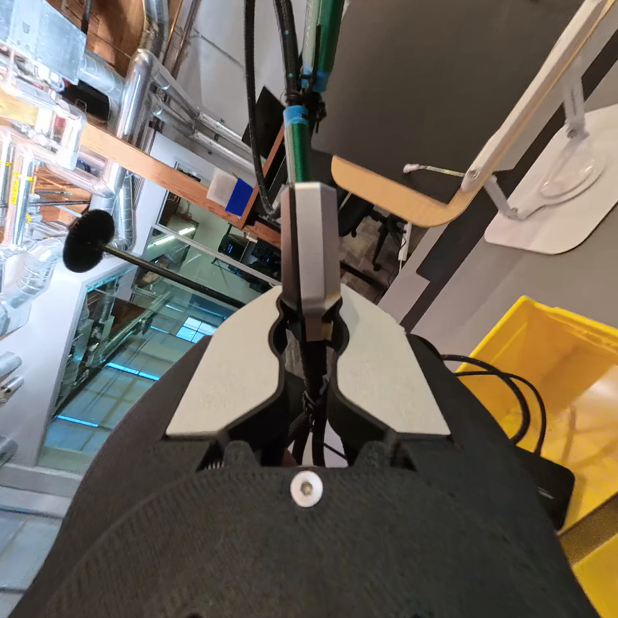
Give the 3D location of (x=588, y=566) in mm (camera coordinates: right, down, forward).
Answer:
(253, 233, 235)

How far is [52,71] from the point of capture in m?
1.706

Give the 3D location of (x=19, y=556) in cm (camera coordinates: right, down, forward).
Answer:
(-344.2, 294.0, 308.6)

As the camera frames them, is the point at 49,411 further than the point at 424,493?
Yes

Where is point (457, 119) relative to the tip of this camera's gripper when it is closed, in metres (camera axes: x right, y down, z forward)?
(0.199, -0.243, 0.204)

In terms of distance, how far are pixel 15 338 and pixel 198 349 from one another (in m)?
4.219

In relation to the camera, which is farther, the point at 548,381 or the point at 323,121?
the point at 323,121

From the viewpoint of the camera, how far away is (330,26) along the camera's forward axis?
0.284 ft

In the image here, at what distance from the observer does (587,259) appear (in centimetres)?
33.5

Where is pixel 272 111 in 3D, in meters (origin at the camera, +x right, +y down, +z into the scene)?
(-0.219, -1.191, 1.566)

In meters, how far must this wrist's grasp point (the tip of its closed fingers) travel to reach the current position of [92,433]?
6.045

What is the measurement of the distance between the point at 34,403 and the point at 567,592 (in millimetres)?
4824

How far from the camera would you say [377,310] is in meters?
0.105

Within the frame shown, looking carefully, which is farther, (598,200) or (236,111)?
(236,111)

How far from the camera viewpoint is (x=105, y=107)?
8.767 feet

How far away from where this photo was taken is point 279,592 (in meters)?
0.038

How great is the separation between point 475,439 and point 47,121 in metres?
3.223

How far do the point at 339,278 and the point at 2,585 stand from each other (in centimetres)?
532.7

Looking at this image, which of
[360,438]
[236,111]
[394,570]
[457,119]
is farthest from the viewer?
[236,111]

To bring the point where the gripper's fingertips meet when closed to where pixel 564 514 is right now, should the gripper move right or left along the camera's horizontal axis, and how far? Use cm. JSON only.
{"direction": "right", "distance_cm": 25.4}

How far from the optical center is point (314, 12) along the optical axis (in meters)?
0.085

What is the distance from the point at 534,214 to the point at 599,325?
0.290 meters

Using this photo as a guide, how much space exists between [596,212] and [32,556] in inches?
220.81

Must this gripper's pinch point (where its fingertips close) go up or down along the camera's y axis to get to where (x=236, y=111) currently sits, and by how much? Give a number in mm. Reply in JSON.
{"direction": "up", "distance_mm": 2923}

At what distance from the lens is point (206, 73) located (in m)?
3.643

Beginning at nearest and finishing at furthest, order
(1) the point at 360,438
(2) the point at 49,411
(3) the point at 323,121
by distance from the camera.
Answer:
(1) the point at 360,438 → (3) the point at 323,121 → (2) the point at 49,411

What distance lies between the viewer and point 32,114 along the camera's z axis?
6.404 ft
